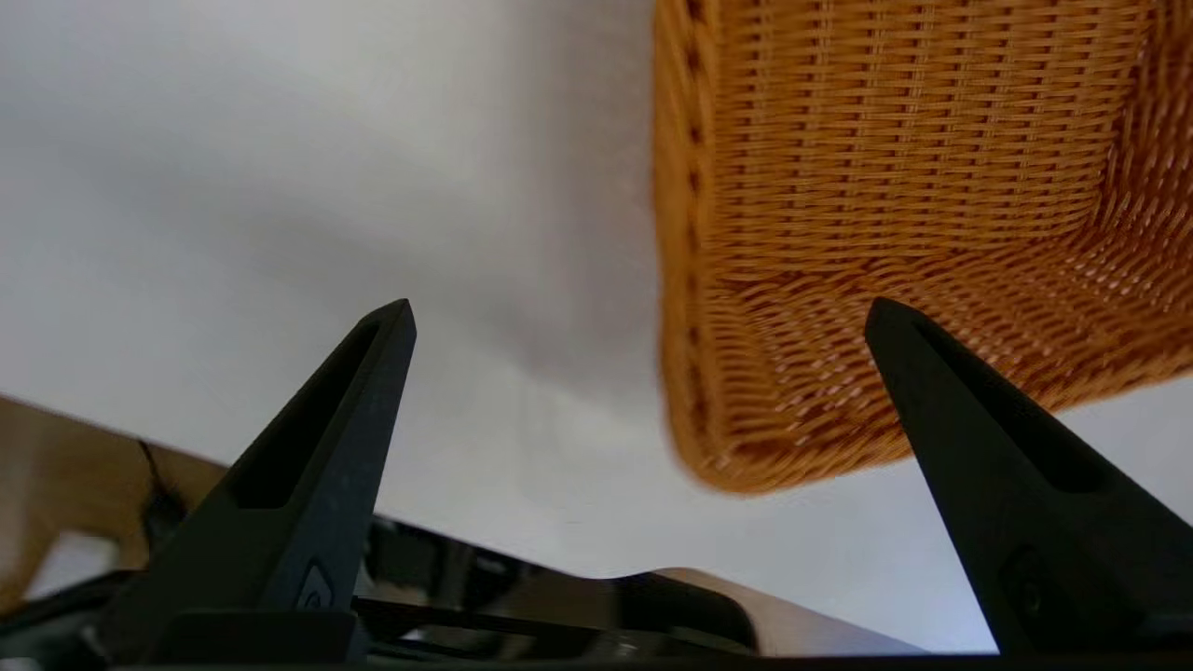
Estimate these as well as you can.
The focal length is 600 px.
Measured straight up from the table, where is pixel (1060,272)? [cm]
3.2 centimeters
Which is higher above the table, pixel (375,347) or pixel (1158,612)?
pixel (1158,612)
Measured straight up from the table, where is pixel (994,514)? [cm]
16.9 centimeters
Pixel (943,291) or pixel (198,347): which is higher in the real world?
pixel (943,291)
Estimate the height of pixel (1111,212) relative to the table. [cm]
2.6 centimeters
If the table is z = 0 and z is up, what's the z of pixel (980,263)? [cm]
1.7 centimeters
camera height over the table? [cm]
21.5 centimeters
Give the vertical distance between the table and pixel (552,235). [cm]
0.0 centimeters
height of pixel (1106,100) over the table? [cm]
1.6 centimeters
